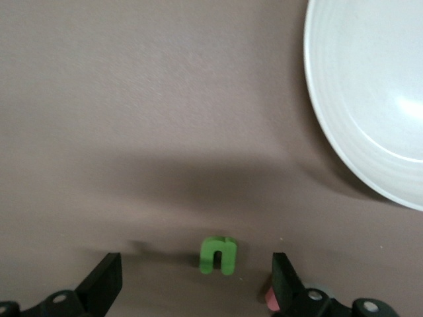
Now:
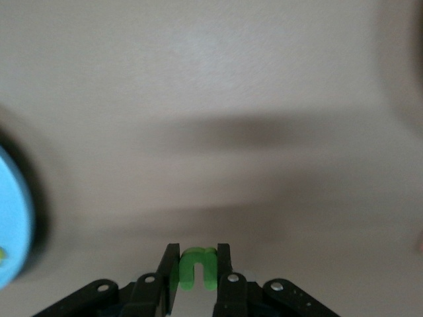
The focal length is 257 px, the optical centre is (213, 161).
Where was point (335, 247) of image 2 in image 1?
[156, 275]
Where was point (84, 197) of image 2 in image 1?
out of view
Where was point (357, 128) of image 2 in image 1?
[213, 125]
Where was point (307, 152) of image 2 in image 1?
[146, 137]
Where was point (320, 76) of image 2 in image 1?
[182, 45]
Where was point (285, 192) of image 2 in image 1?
[107, 182]
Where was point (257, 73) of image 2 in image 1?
[105, 15]
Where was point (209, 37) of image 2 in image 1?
out of view
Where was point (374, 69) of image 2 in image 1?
[245, 58]
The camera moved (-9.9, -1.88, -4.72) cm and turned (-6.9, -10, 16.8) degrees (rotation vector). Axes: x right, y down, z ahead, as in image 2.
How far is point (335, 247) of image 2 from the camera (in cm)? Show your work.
Same point in image 1: (156, 275)
Lens distortion: small
Corrected for the turn = (156, 275) rotated by (6.9, 10, -16.8) degrees = (231, 243)
Disparity in x = 231 - 335 = -104 px
Pixels from centre = 231 - 213 = 18 px
Depth = (focal length * move right - pixels from centre * move ahead) / disparity = (257 * (-9.9) - 18 * (-4.72)) / (-104) = (-2544.3 - (-84.96)) / (-104) = -2459.34 / (-104) = 23.6 cm
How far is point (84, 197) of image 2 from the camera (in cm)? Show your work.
Same point in image 1: out of view, so can't triangulate
Depth by eye: about 24.1 cm
